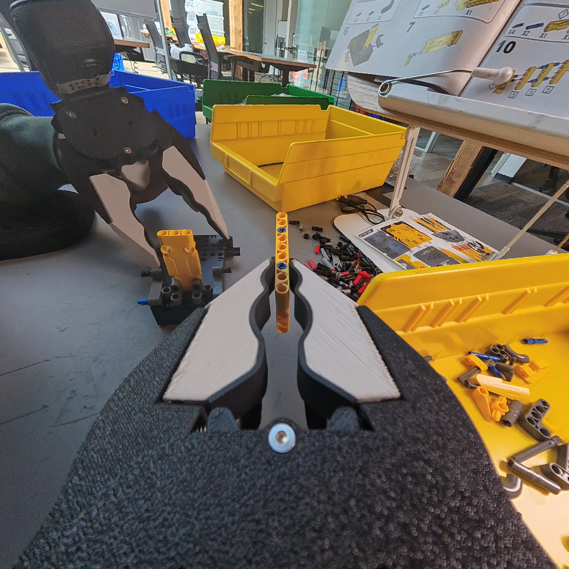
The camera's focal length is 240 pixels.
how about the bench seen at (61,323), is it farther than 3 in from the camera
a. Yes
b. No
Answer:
a
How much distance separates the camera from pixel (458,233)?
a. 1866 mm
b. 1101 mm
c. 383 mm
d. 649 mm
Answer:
c
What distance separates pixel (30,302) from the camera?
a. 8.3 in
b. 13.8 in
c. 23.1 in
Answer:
a
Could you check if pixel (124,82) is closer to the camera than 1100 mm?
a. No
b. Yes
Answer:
b
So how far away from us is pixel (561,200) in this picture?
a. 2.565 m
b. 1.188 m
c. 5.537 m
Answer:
a
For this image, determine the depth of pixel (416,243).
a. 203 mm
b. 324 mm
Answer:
b
